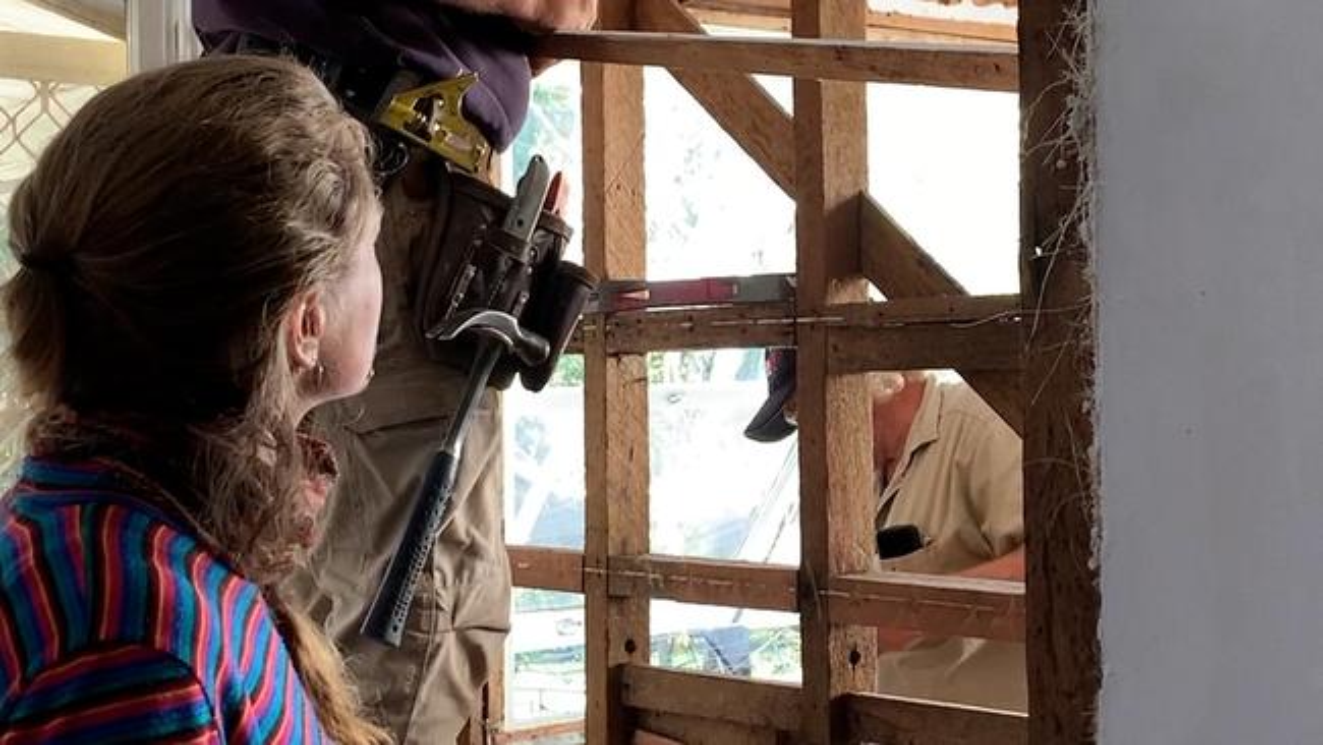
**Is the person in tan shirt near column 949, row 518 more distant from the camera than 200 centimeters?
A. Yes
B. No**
A

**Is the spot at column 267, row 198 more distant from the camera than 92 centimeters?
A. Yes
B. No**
A

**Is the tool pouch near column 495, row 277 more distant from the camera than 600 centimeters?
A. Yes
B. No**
B

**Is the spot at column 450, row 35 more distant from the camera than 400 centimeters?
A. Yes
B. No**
B

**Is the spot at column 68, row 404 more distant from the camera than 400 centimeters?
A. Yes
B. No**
B

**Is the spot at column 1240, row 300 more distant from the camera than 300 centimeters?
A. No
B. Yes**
A

